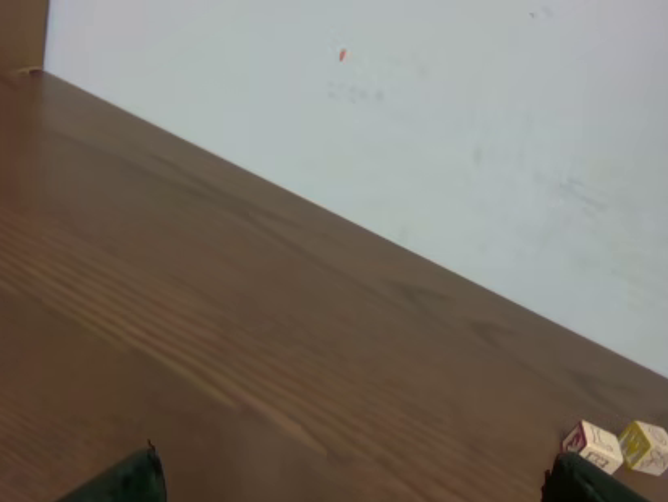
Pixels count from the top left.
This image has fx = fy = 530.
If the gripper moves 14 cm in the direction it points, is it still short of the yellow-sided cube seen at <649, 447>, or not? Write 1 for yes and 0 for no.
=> 1
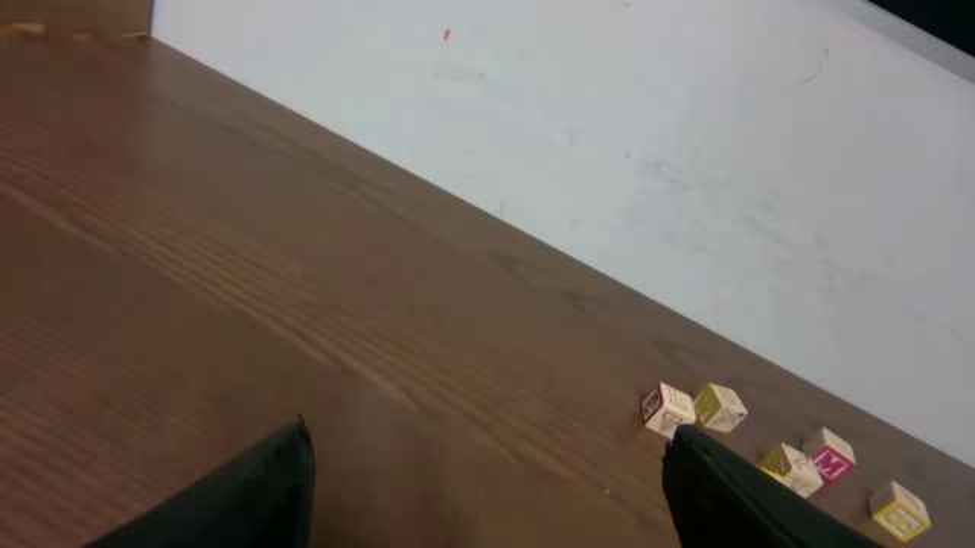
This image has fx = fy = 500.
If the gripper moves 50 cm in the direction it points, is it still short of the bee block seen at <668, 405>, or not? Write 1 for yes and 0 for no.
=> 0
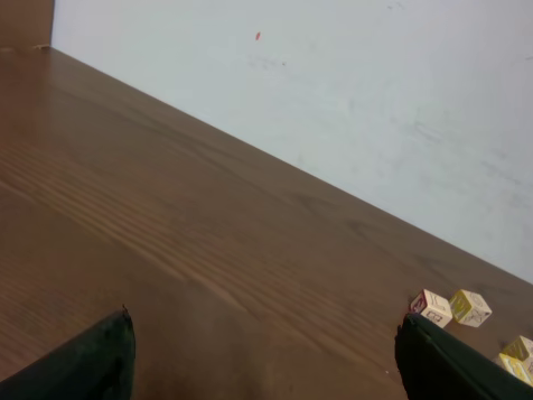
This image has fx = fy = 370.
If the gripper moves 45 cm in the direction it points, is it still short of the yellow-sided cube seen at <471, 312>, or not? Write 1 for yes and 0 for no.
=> 0
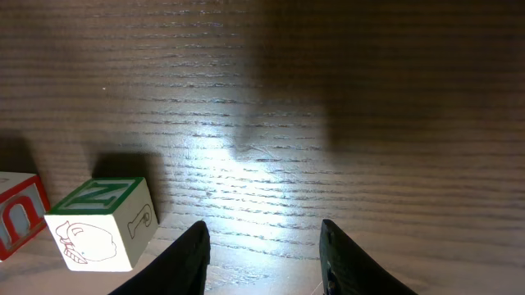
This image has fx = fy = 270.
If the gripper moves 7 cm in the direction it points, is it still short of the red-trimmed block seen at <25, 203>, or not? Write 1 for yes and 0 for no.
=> 0
